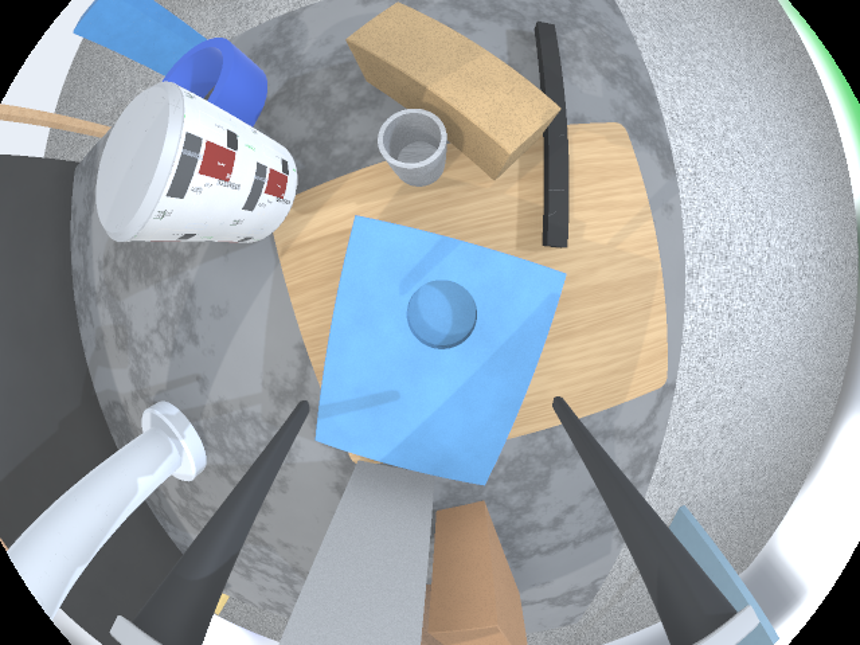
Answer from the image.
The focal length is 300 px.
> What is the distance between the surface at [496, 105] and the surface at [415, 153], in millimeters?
62
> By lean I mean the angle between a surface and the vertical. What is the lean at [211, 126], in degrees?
0
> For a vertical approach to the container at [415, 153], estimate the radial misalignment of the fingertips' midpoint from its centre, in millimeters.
115
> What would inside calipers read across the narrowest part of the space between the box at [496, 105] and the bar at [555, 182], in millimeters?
5
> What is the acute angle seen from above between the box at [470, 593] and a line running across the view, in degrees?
71
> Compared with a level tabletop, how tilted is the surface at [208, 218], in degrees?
90
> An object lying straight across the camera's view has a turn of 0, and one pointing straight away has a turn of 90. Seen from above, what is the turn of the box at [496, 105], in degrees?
44
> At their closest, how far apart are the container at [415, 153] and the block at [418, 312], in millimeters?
27
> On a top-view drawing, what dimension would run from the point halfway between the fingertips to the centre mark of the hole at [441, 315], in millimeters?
28
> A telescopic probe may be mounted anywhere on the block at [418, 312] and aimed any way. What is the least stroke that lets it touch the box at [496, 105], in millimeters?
44
